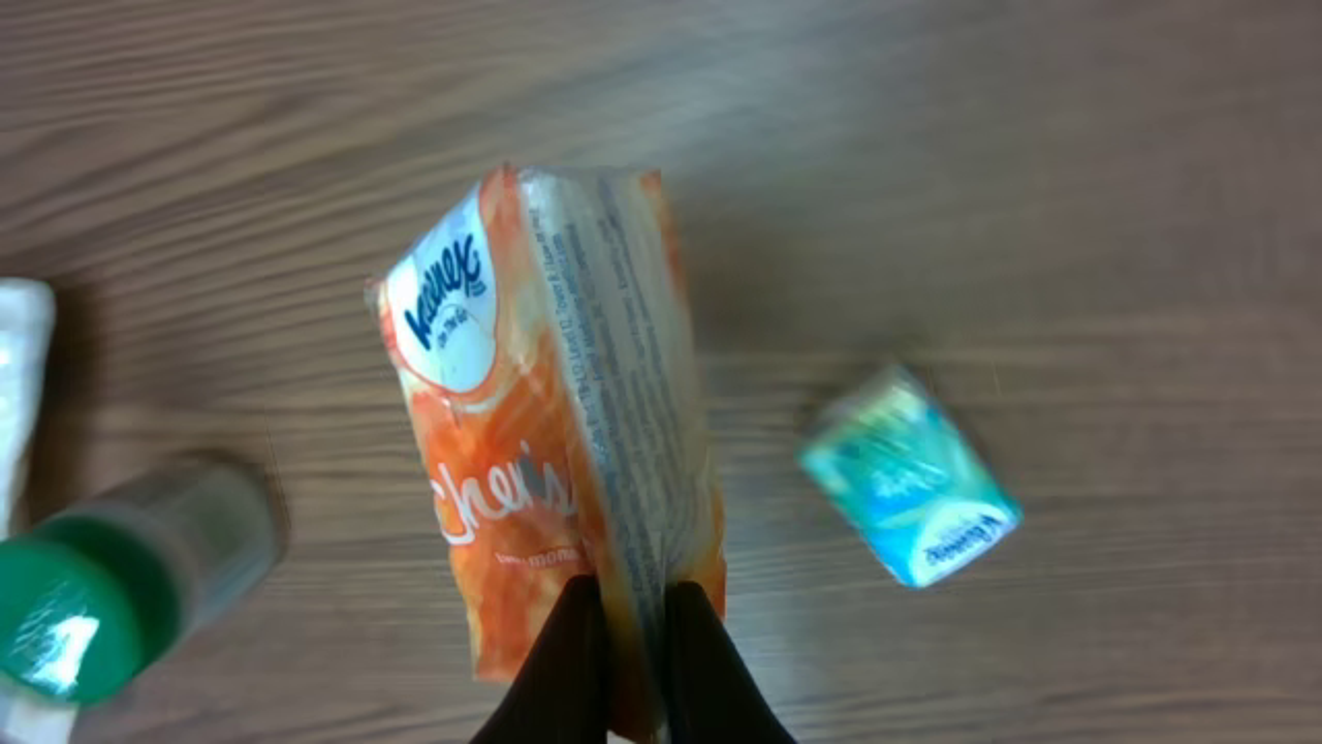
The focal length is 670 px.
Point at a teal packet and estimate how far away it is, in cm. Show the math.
Position in the image: (889, 457)
Opposite edges: (843, 401), (972, 560)
Apparent span = sqrt((972 - 843)^2 + (560 - 401)^2) = 205 px
True span ≈ 7.6 cm
Distance = focal length * true span / apparent span = 670 * 7.6 / 205 = 24.8 cm
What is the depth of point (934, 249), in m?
0.254
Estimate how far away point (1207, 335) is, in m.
0.251
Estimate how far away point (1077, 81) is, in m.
0.236
